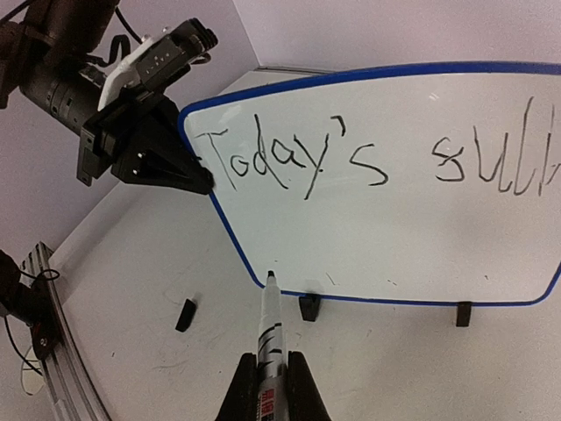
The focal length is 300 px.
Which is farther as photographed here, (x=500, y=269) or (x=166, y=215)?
(x=166, y=215)

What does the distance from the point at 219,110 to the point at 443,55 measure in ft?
1.531

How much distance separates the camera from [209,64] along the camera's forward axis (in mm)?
710

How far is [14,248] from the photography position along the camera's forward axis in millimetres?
512

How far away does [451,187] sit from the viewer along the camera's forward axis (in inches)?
6.92

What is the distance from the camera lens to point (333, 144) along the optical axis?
0.188 m

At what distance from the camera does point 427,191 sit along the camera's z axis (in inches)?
7.27

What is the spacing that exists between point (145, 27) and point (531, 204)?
74.3cm

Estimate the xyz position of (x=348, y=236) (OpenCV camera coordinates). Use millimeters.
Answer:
(59, 20, 234)

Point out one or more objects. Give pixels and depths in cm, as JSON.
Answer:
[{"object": "marker", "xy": [270, 327], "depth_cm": 10.8}]

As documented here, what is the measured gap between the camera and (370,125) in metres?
0.171

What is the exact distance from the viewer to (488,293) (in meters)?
0.218

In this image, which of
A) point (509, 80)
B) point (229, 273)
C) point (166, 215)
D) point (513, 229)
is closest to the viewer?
point (509, 80)

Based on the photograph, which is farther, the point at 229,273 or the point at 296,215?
the point at 229,273

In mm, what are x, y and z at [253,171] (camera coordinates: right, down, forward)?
(-15, -30, 226)

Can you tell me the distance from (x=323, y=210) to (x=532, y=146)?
15.7 centimetres

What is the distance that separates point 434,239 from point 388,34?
465 millimetres

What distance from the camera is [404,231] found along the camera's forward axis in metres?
0.212
